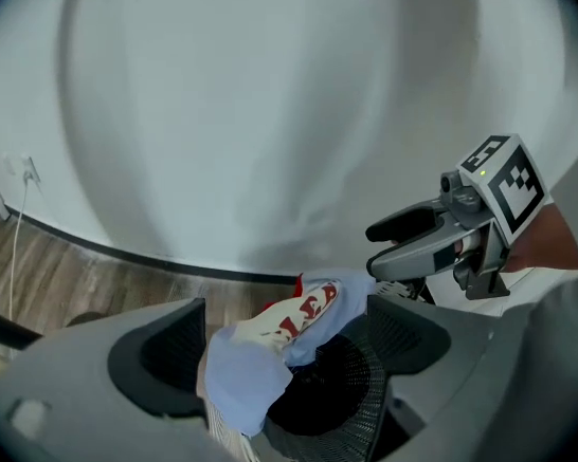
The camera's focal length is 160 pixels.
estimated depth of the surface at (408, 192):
34 cm
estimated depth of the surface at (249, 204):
32 cm
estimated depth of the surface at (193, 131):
20 cm
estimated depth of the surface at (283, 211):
35 cm
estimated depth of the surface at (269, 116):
20 cm
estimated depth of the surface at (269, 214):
35 cm
